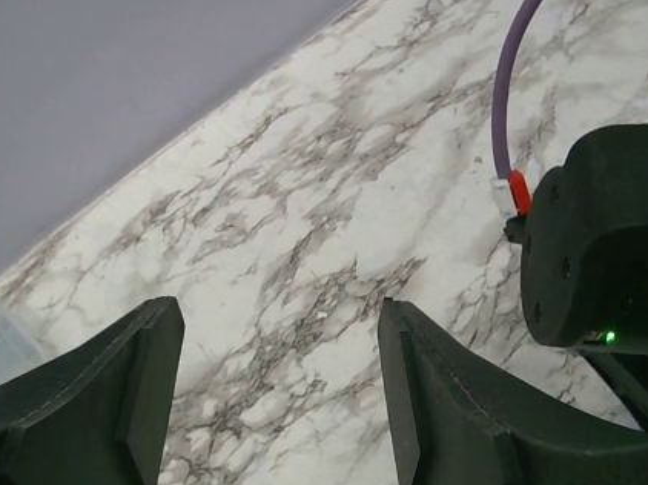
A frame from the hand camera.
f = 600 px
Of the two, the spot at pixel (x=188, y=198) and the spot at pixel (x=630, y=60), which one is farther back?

The spot at pixel (x=188, y=198).

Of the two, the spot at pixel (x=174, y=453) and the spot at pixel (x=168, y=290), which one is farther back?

The spot at pixel (x=168, y=290).

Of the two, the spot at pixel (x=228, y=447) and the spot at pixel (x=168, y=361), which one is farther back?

The spot at pixel (x=228, y=447).

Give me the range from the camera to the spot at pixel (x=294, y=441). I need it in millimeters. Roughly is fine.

423 mm.

